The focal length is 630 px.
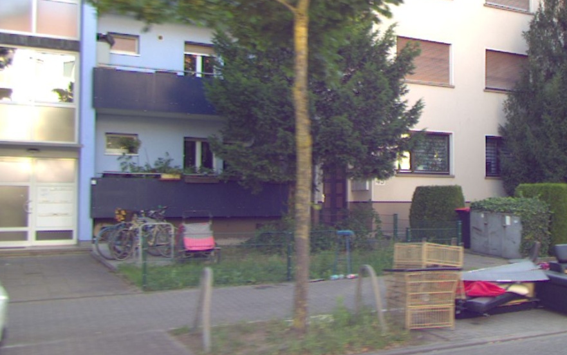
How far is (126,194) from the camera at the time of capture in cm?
1747

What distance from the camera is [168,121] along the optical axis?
19027 millimetres

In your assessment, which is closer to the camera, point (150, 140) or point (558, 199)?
point (558, 199)

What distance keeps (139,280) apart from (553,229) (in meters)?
9.29

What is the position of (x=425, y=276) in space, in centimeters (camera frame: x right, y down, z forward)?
(175, 117, 766)

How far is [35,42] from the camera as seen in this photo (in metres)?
17.7

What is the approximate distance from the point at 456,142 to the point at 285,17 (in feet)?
48.4

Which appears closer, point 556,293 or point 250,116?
point 556,293

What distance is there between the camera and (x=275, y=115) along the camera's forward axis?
13.9 m

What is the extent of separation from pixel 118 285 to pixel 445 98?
14209mm

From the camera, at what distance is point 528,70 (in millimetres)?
20822

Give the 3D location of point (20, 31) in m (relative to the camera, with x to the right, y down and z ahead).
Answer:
(-6.83, -3.70, 17.69)

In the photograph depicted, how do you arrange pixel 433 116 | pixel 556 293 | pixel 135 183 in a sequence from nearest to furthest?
pixel 556 293 → pixel 135 183 → pixel 433 116

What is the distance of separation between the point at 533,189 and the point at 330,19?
9286 mm

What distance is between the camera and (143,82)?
1768 centimetres

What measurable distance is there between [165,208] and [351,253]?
19.7 ft

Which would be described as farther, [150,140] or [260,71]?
[150,140]

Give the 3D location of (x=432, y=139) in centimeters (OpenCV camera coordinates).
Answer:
(520, -127, 2160)

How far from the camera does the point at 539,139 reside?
19.3m

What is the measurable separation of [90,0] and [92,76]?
37.8 feet

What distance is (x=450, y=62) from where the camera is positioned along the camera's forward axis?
21637 mm

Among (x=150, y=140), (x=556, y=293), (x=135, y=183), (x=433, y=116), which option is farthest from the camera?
(x=433, y=116)

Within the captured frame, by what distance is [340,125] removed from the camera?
520 inches
